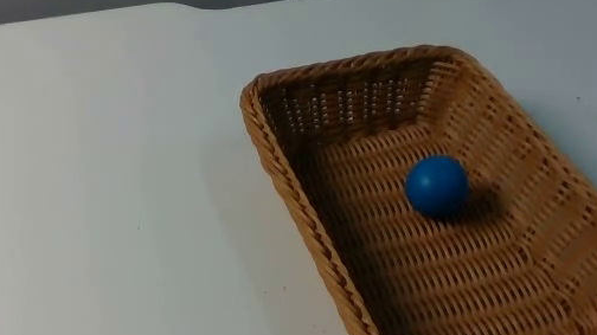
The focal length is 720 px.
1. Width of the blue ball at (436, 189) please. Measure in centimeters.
Maybe 4.2 cm.
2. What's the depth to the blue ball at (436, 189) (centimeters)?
Close to 51.2 cm.
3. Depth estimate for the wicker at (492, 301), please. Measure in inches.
About 19.3 in.
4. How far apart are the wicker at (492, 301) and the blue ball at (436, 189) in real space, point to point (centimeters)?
It's about 8.6 cm.
